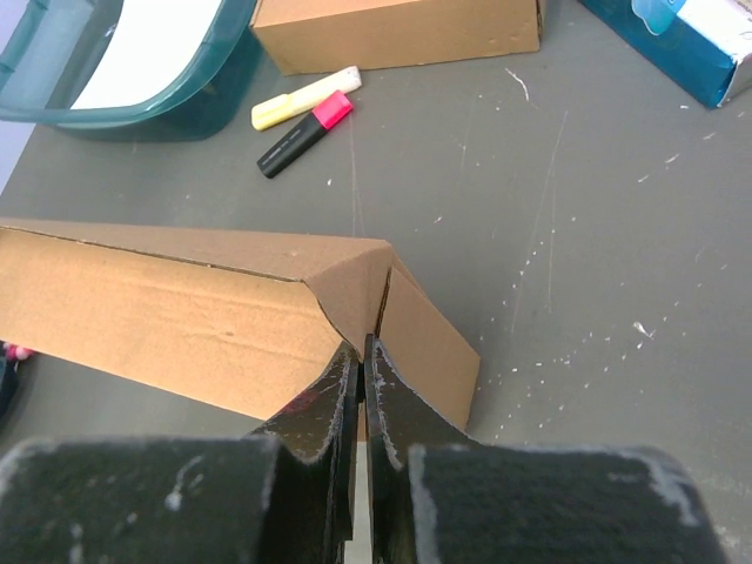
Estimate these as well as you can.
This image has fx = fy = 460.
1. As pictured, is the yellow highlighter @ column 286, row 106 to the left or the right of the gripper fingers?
Left
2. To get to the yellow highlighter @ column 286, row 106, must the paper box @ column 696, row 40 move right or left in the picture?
Left
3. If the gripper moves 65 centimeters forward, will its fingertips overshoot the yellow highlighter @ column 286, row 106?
Yes
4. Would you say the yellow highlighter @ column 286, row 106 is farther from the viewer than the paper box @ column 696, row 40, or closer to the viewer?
Farther
